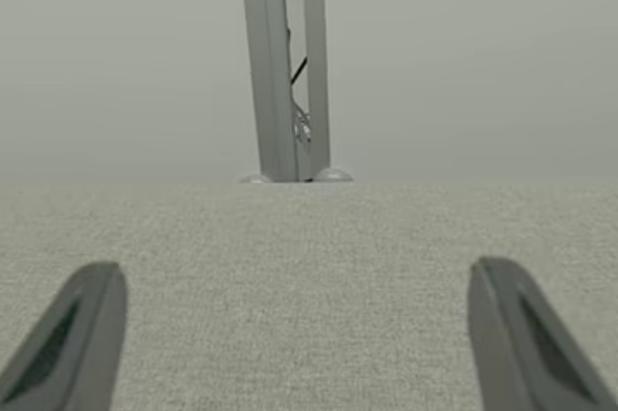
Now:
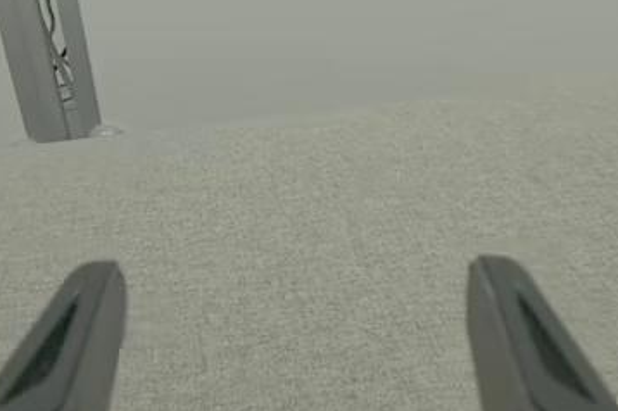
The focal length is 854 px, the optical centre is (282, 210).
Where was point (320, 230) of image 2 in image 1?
[602, 299]
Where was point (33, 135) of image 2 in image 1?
[266, 174]
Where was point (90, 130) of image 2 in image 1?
[319, 173]
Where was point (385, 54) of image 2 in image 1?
out of view
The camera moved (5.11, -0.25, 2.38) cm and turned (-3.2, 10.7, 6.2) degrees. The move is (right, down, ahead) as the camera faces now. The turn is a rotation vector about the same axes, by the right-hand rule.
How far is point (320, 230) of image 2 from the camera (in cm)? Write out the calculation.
In image 1: (602, 299)
Lens distortion: small
Corrected for the turn = (602, 299) rotated by (3.2, -10.7, -6.2) degrees = (434, 223)
Disparity in x = 434 - 320 = 114 px
Pixels from centre = 434 - 282 = 152 px
Depth = (focal length × move right - pixels from centre × move ahead) / disparity = (854 × 5.11 - 152 × 2.38) / 114 = (4363.94 - 361.76) / 114 = 4002.18 / 114 = 35.1 cm
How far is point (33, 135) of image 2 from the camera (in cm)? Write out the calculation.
In image 1: (266, 174)
Lens distortion: small
Corrected for the turn = (266, 174) rotated by (3.2, -10.7, -6.2) degrees = (97, 135)
Disparity in x = 97 - 33 = 64 px
Pixels from centre = 97 - 282 = -185 px
Depth = (focal length × move right - pixels from centre × move ahead) / disparity = (854 × 5.11 - (-185) × 2.38) / 64 = (4363.94 - (-440.3)) / 64 = 4804.24 / 64 = 75.1 cm
